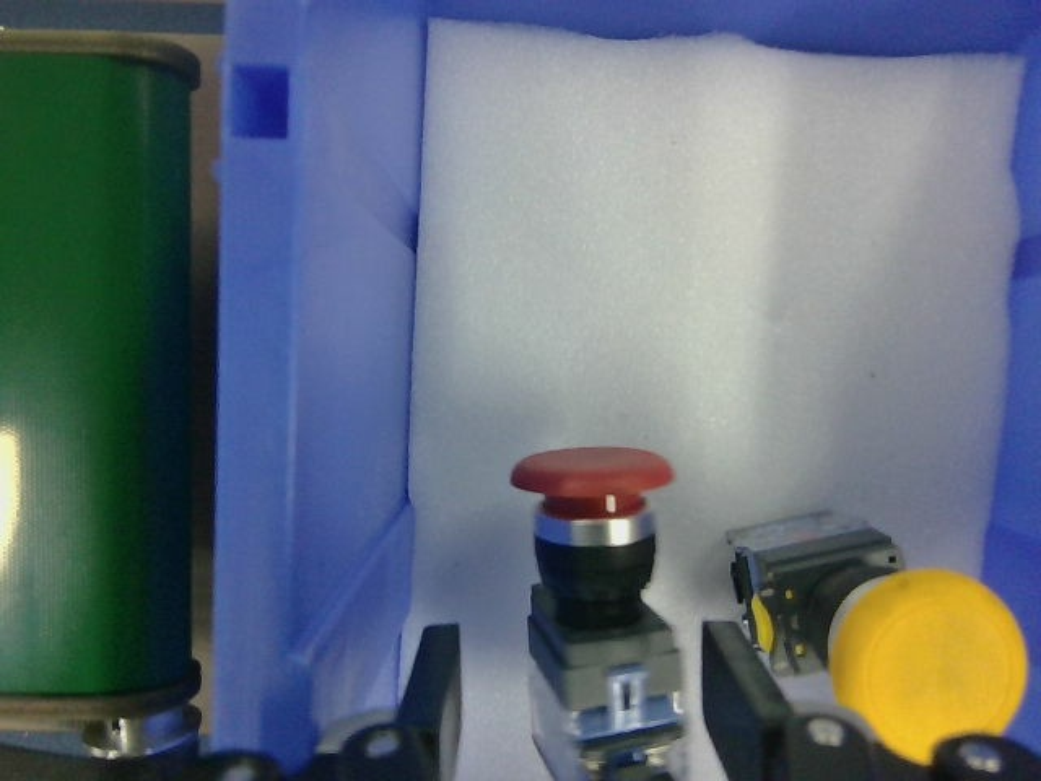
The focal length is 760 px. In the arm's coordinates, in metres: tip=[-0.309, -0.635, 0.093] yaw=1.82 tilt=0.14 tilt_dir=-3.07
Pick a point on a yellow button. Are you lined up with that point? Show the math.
Yellow button: pixel (927, 659)
Going straight down, the gripper lands at: (579, 662)
Error right in the image ≈ 0.065 m
Error up in the image ≈ 0.004 m
Image right, in the arm's axes = (cos(yaw), sin(yaw)) = (cos(1.82), sin(1.82)) = (-0.247, 0.969)
Image up, in the arm's axes = (-sin(yaw), cos(yaw)) = (-0.969, -0.247)
Move = error right × image right + error up × image up = 0.065 × (-0.247, 0.969) + 0.004 × (-0.969, -0.247) = (-0.020, 0.062) m
Target = tip + move = (-0.309, -0.635) + (-0.020, 0.062) = (-0.329, -0.573) m
Distance to move = √((-0.020)² + 0.062²) = 0.065 m
Lined up (within 0.02 m)? 0.065 ≥ 0.02, so no
